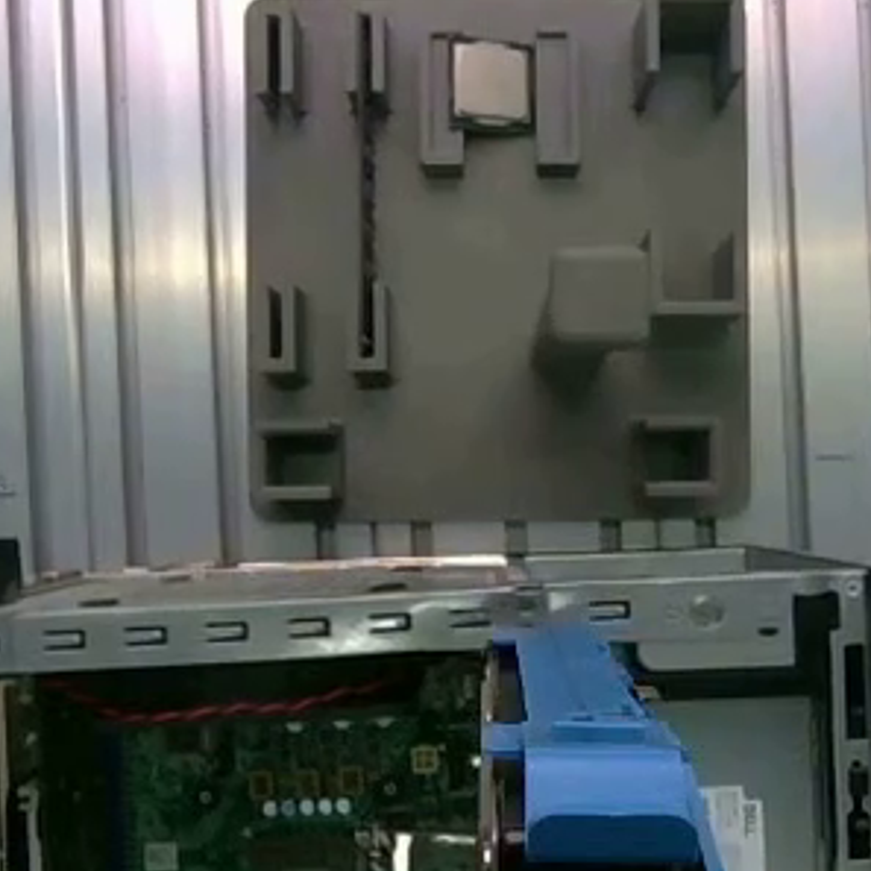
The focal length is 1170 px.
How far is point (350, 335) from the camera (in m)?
0.481
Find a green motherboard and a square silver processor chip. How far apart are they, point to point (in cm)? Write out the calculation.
Green motherboard: at (212, 846), depth ~ 47.0 cm
Square silver processor chip: at (494, 98), depth ~ 47.4 cm
Gap in the image plane ~ 32.5 cm
Depth gap = 47.4 - 47.0 = 0.4 cm
Straight-line distance = sqrt(gap in the image plane**2 + depth gap**2) = sqrt(32.5**2 + 0.4**2) = 32.5 cm
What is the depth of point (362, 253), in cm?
47.7
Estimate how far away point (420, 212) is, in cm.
48.2
